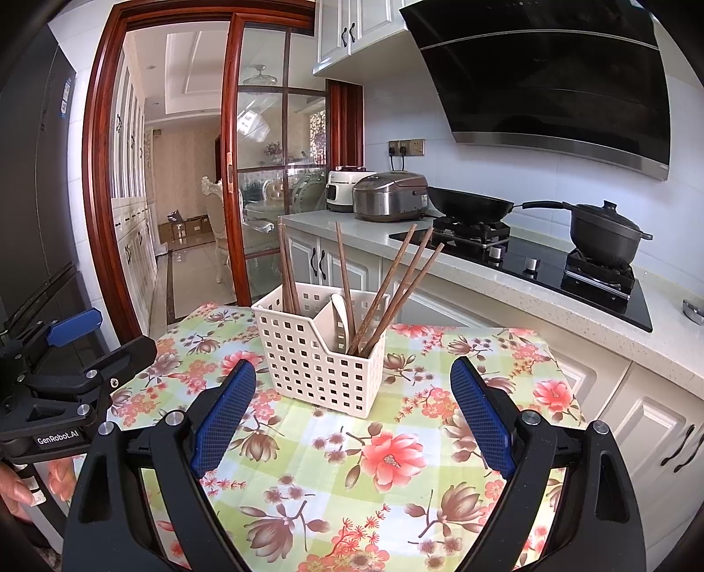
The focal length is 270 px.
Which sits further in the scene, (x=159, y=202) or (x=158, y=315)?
(x=159, y=202)

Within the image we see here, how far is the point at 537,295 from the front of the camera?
432mm

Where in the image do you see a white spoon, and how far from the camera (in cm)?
(341,317), 32.4 cm

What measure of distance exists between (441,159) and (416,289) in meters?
0.737

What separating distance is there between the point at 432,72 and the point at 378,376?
104.3 cm

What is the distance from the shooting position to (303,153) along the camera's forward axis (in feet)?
4.623

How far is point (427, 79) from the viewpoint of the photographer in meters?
0.955

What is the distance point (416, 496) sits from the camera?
0.696 feet

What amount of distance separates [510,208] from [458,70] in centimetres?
54.0

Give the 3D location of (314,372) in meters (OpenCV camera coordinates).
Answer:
(-0.046, 0.093, 0.302)

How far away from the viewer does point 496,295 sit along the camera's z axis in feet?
1.629

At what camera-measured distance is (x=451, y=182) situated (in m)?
1.094

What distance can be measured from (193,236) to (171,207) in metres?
0.672

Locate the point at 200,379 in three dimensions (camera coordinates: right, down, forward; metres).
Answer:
(-0.245, 0.140, 0.367)

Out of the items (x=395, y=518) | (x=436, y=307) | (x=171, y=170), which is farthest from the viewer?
(x=171, y=170)

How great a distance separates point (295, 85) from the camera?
1211mm

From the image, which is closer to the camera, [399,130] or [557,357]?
[557,357]

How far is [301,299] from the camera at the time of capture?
1.155 feet
